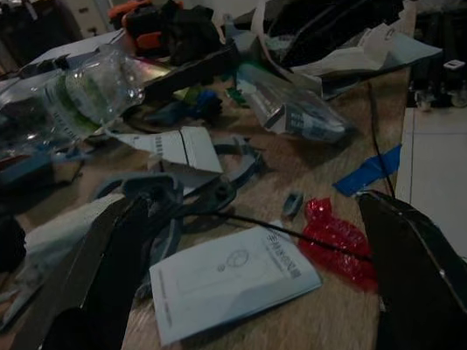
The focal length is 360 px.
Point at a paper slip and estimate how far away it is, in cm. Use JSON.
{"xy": [232, 278], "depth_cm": 19.7}
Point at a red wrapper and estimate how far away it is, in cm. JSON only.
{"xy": [337, 236], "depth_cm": 20.8}
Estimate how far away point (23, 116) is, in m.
0.410
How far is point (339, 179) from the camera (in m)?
0.248
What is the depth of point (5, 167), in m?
0.361
